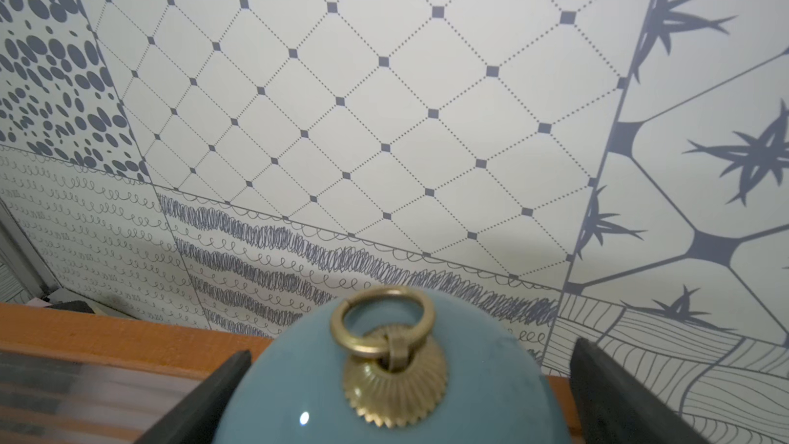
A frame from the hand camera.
<question>Is the light blue glossy ceramic canister at (290, 430) less than 8 cm from the gripper's fingertips?</question>
<answer>yes</answer>
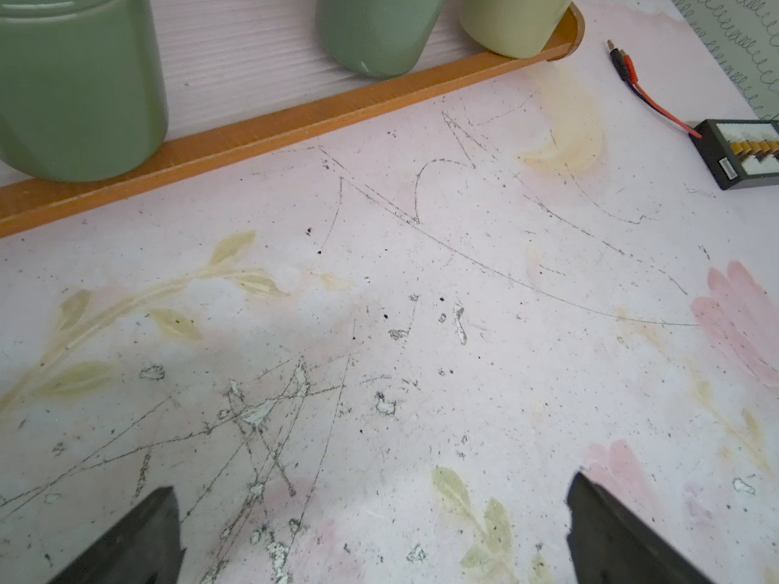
<question>Is the green canister at (22, 11) less than 8 cm from the gripper's fingertips?</question>
<answer>no</answer>
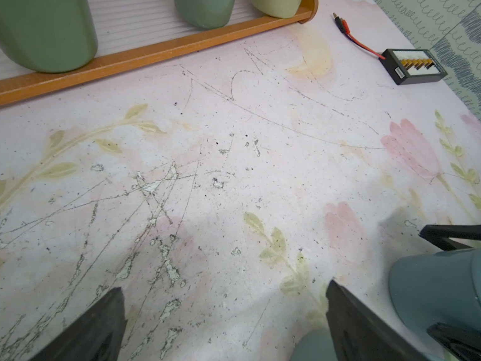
<question>Is the light blue tea canister at (468, 289) less than 8 cm from the gripper's fingertips?</question>
<answer>no</answer>
